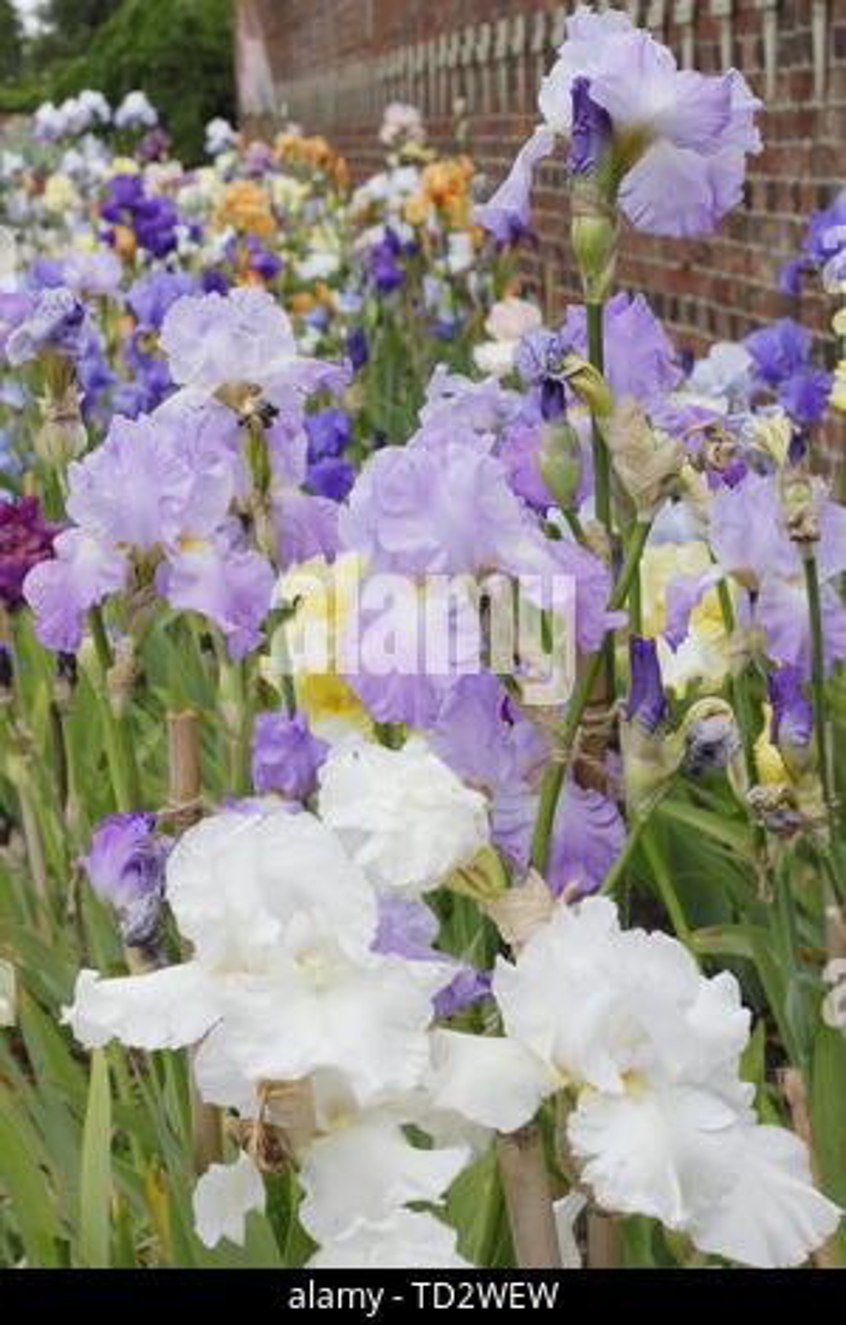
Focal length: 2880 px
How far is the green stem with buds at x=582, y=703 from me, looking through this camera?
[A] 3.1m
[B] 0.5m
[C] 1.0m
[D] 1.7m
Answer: [D] 1.7m
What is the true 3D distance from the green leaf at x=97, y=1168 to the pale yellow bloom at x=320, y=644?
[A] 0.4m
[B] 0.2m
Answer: [A] 0.4m
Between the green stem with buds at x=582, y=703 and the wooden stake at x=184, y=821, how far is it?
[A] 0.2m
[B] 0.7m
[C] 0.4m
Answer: [C] 0.4m
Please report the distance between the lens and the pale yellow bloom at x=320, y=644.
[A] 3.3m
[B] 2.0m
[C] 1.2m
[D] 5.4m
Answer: [B] 2.0m
